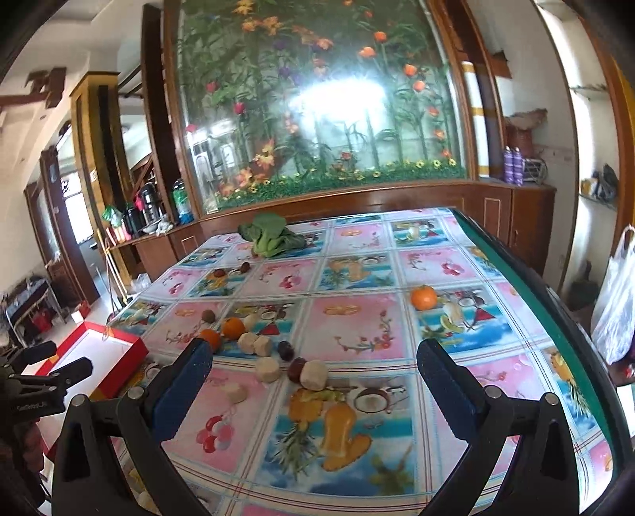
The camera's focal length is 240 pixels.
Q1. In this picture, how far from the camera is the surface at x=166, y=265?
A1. 60.8 in

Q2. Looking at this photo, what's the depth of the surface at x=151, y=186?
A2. 62.1 in

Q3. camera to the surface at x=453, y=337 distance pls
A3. 9.7 in

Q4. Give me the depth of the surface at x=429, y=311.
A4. 11.7 in

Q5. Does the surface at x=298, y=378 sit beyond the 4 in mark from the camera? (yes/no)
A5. yes

